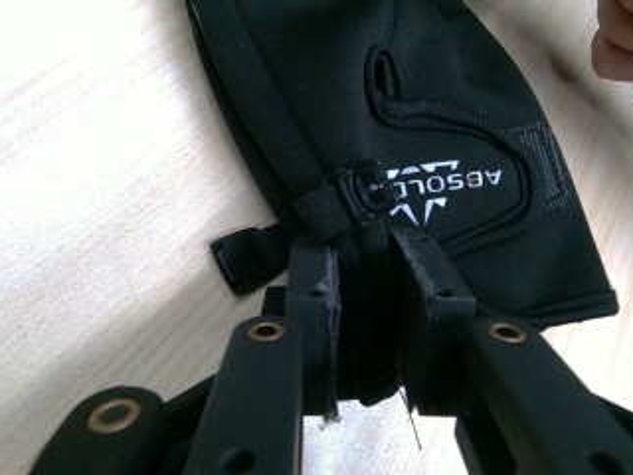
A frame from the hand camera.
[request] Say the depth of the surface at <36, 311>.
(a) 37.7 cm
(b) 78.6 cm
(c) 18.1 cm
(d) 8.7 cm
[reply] (d) 8.7 cm
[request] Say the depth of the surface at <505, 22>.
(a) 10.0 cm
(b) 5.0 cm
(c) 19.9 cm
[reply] (c) 19.9 cm
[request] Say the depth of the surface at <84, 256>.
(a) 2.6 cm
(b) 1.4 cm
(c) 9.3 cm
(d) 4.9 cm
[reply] (c) 9.3 cm
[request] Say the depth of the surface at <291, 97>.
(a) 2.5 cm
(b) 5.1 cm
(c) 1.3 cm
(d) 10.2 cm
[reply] (d) 10.2 cm
